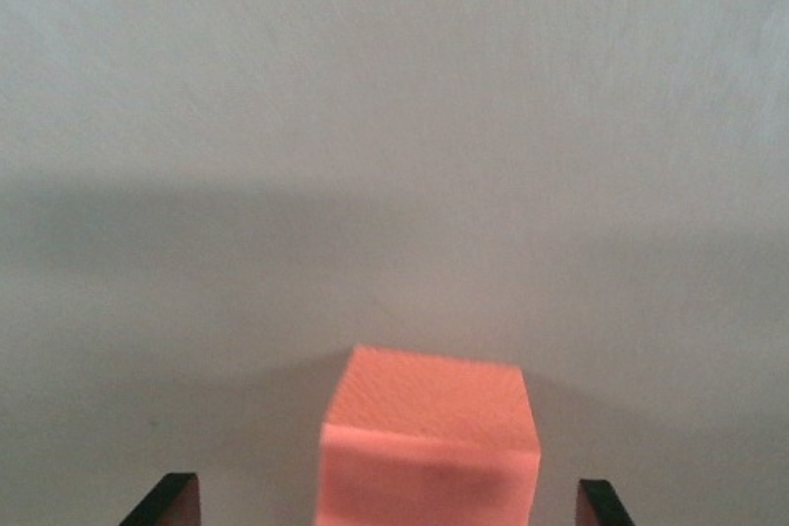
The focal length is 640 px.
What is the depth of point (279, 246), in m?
0.221
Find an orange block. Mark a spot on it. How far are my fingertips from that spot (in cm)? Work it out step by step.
Where the fingertips would meet: at (389, 510), depth ~ 16.4 cm
Orange block: at (429, 439), depth ~ 16.8 cm
Forward = object depth - fingertip depth = 16.8 - 16.4 = 0.4 cm
Right of the fingertips ~ 1.0 cm
Down from the fingertips ~ -1.8 cm
Distance = sqrt(forward**2 + right**2 + down**2) = sqrt(0.4**2 + 1.0**2 + (-1.8)**2) = 2.1 cm
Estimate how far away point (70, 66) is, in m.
0.210
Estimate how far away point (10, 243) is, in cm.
22.6
